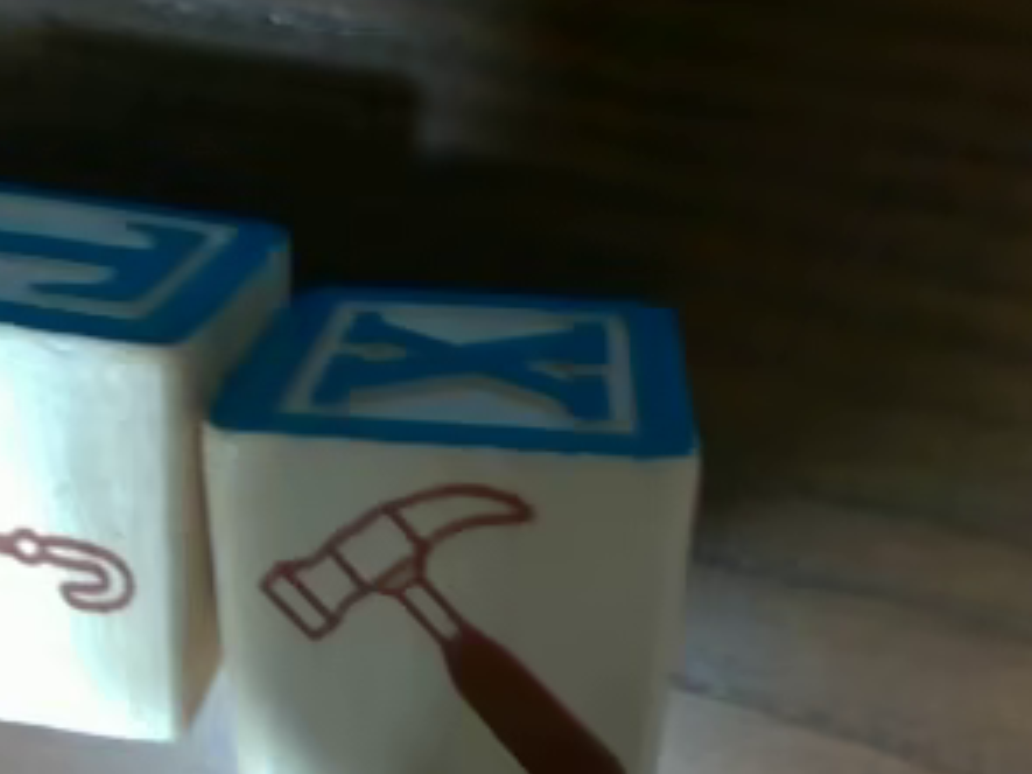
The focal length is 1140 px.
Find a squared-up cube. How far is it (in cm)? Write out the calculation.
Pixel: (449, 436)
Edges: (214, 544), (682, 573)
Span in the image = sqrt((682 - 214)**2 + (573 - 544)**2) = 469 px
True span ~ 2.9 cm
Depth = focal length * true span / span in the image = 1140 * 2.9 / 469 = 7.0 cm
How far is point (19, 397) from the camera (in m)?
0.069
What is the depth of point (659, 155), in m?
0.087
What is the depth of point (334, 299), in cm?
8.9
